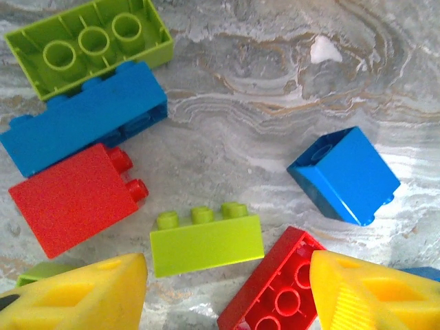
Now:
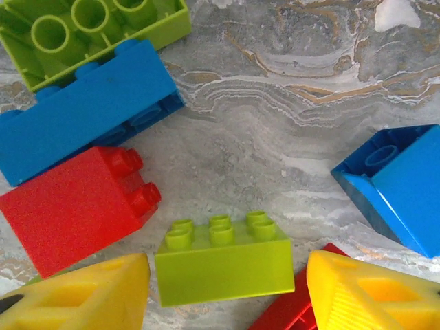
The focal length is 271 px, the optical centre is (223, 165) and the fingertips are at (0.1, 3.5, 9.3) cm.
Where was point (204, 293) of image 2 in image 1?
[193, 262]
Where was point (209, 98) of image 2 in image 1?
[187, 111]
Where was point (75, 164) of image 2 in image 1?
[82, 158]
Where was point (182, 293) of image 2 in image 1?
[174, 264]
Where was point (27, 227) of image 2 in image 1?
[36, 213]
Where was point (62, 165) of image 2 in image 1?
[70, 159]
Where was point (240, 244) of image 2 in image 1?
[219, 220]
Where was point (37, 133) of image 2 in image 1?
[49, 133]
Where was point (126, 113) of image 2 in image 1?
[126, 117]
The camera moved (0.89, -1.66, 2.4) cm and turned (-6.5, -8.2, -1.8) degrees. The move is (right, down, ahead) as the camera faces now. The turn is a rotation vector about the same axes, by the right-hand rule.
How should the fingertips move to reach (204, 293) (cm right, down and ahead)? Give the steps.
Same point in image 1: (193, 262)
Lens distortion: small
With the camera's turn undone = (193, 262) rotated by (6.5, 8.2, 1.8) degrees = (230, 228)
Parallax in y = 228 - 293 = -65 px
Pixels from centre = 228 - 165 = 63 px
Depth = (focal length * move down - pixels from centre * move ahead) / parallax = (271 * (-1.66) - 63 * 2.4) / (-65) = (-449.86 - 151.2) / (-65) = -601.06 / (-65) = 9.2 cm
Right of the camera = (x - centre x) * depth / focal length = (204 - 223) * 9.2 / 271 = -0.6 cm
Down from the camera = (y - centre y) * depth / focal length = (293 - 165) * 9.2 / 271 = 4.3 cm
Offset = (right, down, depth) - fingertips = (-0.6, 4.3, 9.2) - (0.1, 3.5, 9.3) = (-0.7, 0.8, -0.1) cm
Between the fingers? yes
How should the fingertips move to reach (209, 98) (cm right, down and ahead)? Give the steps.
Same point in image 1: (187, 111)
Lens distortion: small
With the camera's turn undone = (187, 111) rotated by (6.5, 8.2, 1.8) degrees = (228, 78)
Parallax in y = 78 - 98 = -20 px
Pixels from centre = 78 - 165 = -87 px
Depth = (focal length * move down - pixels from centre * move ahead) / parallax = (271 * (-1.66) - (-87) * 2.4) / (-20) = (-449.86 - (-208.8)) / (-20) = -241.06 / (-20) = 12.1 cm
Right of the camera = (x - centre x) * depth / focal length = (209 - 223) * 12.1 / 271 = -0.6 cm
Down from the camera = (y - centre y) * depth / focal length = (98 - 165) * 12.1 / 271 = -3.0 cm
Offset = (right, down, depth) - fingertips = (-0.6, -3.0, 12.1) - (0.1, 3.5, 9.3) = (-0.7, -6.5, 2.8) cm
Between the fingers? no
